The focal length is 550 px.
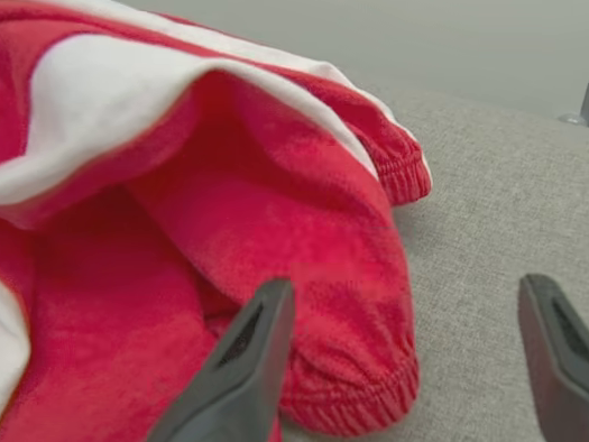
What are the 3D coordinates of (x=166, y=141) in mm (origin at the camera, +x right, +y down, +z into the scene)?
(-26, -16, 124)

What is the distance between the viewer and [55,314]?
0.497 ft

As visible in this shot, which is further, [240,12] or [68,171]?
[240,12]

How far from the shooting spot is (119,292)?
0.152m

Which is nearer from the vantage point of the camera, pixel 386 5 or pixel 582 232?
pixel 582 232

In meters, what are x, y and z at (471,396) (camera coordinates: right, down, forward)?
(0.052, 0.052, 0.156)

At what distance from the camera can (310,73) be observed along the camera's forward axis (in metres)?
0.187

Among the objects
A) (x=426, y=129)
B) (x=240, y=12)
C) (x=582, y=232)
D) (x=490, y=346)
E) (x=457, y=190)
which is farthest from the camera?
(x=240, y=12)

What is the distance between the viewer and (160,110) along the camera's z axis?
11.8cm

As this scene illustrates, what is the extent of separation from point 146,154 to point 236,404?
6.2cm

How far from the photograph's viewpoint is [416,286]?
193 mm

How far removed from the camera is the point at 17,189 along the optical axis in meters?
0.127

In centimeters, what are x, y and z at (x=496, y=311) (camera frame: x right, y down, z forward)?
(6.9, 3.1, 18.1)

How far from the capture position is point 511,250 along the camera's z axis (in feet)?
0.678

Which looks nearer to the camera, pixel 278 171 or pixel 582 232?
pixel 278 171

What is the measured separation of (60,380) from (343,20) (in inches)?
23.02

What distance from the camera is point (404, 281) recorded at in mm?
128

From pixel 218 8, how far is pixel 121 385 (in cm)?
66.8

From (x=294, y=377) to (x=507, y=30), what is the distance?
0.529 metres

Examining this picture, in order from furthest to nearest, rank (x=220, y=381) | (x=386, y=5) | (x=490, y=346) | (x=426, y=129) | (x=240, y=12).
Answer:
1. (x=240, y=12)
2. (x=386, y=5)
3. (x=426, y=129)
4. (x=490, y=346)
5. (x=220, y=381)

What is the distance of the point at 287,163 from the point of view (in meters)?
0.134

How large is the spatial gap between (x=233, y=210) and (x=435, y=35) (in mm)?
526

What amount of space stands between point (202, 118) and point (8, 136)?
0.051 m
